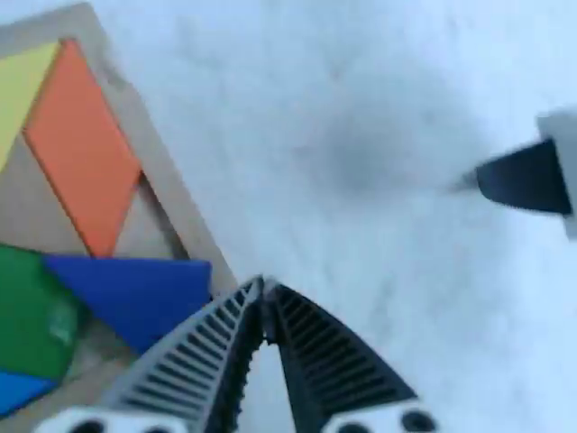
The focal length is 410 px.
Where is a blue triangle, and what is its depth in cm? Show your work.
Position in the image: (136, 289)
Opposite edges: (125, 342), (128, 259)
Size in the image = √((128 - 125)² + (342 - 259)²) = 83 px
Real size ≈ 2.5 cm
Depth = focal length · real size / size in the image = 410 · 2.5 / 83 = 12.3 cm
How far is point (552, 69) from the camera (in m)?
0.186
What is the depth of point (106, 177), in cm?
12.9
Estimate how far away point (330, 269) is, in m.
0.156
